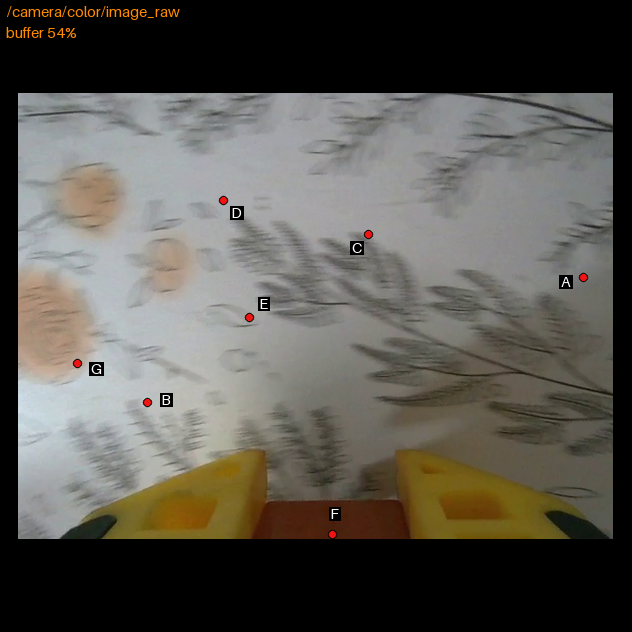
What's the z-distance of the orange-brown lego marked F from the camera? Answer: Approx. 76 mm
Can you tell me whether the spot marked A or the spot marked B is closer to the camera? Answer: The spot marked A
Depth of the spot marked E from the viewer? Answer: Approx. 99 mm
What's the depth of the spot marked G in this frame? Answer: Approx. 109 mm
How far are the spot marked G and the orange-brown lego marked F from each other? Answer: Approx. 81 mm
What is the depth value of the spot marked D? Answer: Approx. 97 mm
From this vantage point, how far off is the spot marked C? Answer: Approx. 92 mm
